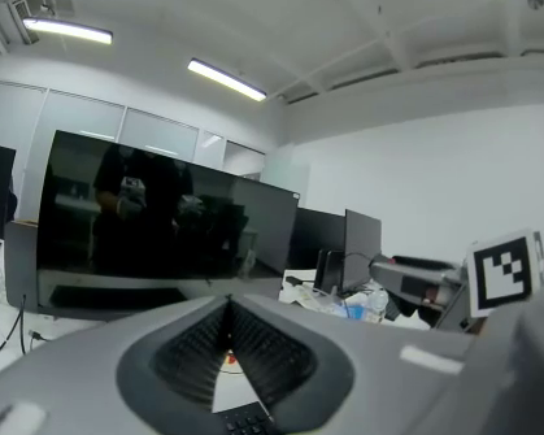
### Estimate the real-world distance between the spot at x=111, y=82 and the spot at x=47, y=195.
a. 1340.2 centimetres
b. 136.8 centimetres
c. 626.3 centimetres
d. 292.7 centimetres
d

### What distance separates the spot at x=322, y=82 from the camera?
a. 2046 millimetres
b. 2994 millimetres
b

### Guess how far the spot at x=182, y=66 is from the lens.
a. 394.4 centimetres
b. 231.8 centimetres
b

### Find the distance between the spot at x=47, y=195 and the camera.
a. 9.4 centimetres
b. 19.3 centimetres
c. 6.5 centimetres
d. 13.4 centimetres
b

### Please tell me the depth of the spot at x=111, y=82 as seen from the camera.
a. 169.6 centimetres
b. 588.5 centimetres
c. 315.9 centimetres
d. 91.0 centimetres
a

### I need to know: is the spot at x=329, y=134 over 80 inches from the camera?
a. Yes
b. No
a

